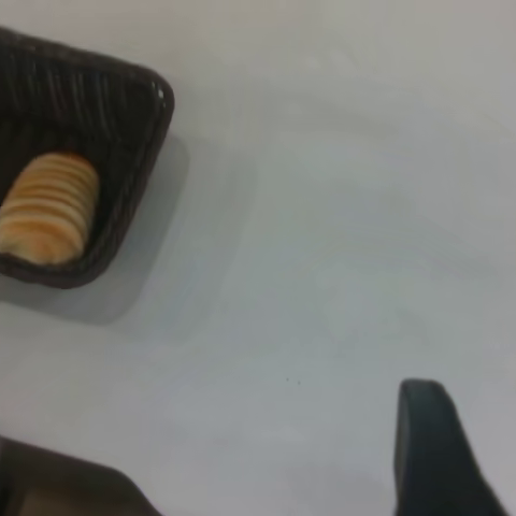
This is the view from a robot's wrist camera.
breadth of the bread	6.7 centimeters.
range the basket seen at (73, 109) to the bread seen at (45, 206)	14.5 centimeters.
the bread/the basket farther from lens	The basket.
